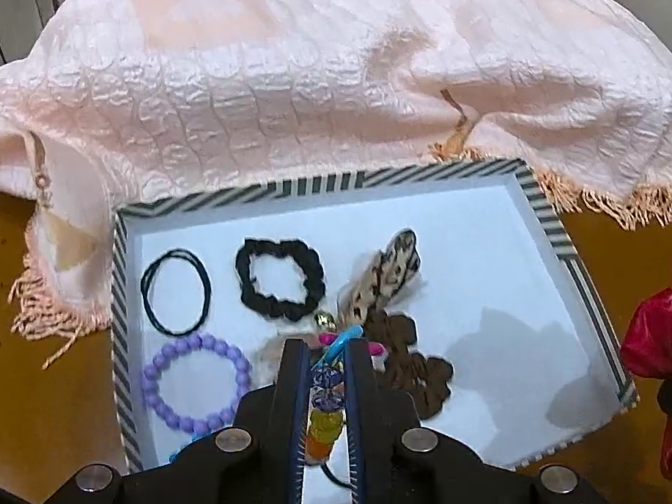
<question>From this photo, how wide is the black scrunchie @ x=273, y=308 in cm?</question>
<answer>About 5.7 centimeters.</answer>
<question>For the log: distance between the black scrunchie @ x=273, y=308 and the tray @ x=501, y=298 in cm?</question>
<answer>About 17.1 centimeters.</answer>
<question>Tell me the distance from the viewpoint to the tray. [cm]</question>
<answer>About 32.3 centimeters.</answer>
